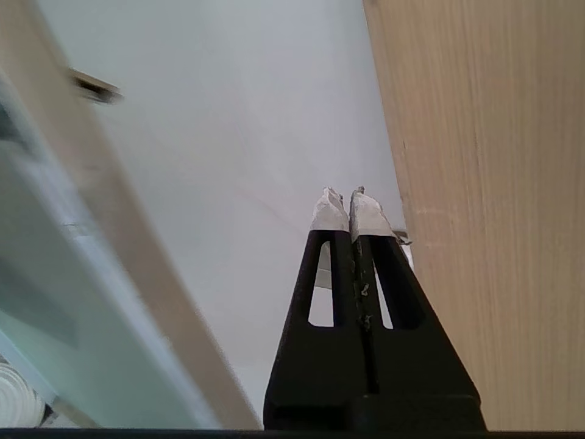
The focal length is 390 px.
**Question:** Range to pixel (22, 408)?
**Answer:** 66 centimetres or so.

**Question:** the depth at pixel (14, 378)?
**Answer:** Somewhere near 66 centimetres.

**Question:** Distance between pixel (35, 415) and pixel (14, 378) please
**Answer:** It comes to 7 centimetres.

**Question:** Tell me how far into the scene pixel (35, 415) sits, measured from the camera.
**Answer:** Its depth is about 68 centimetres.

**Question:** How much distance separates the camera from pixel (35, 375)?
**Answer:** That's 64 centimetres.

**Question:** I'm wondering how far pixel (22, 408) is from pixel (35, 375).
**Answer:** That's roughly 7 centimetres.

